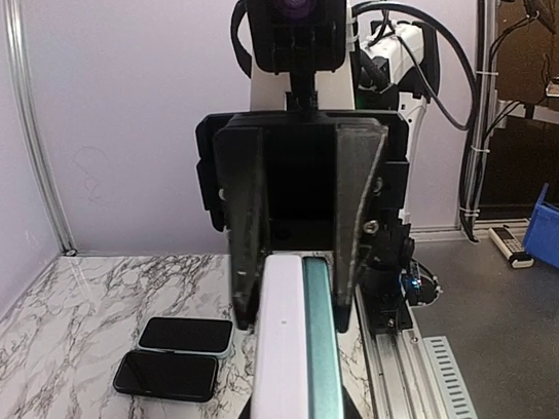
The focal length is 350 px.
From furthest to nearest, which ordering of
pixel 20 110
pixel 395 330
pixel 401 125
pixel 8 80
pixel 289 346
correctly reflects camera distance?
pixel 20 110 > pixel 8 80 > pixel 395 330 > pixel 401 125 > pixel 289 346

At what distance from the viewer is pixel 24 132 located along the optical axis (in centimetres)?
67.5

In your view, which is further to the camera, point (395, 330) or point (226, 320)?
point (226, 320)

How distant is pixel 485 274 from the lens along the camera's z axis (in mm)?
575

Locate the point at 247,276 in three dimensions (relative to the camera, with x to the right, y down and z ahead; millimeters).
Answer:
(-11, 23, 116)

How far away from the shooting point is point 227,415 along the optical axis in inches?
2.89

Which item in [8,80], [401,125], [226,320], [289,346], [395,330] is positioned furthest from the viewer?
[8,80]

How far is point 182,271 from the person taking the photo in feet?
2.218

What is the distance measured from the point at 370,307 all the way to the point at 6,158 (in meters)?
0.826

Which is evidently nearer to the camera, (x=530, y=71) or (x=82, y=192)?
(x=530, y=71)

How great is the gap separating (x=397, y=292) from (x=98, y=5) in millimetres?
810

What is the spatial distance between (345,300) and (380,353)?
407mm

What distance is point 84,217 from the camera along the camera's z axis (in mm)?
801

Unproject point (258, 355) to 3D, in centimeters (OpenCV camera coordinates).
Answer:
(-0.5, 3.2, 7.2)

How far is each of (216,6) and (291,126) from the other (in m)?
0.575

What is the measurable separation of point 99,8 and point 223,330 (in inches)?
26.84

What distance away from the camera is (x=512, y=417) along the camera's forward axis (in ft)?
1.028

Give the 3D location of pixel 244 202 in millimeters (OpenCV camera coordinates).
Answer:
(-13, -3, 131)

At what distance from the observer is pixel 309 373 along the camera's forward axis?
68 mm

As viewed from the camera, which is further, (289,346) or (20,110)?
(20,110)

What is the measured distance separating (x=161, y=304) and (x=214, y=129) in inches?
19.96

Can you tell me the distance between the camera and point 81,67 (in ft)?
2.100

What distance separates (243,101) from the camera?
66.2 centimetres
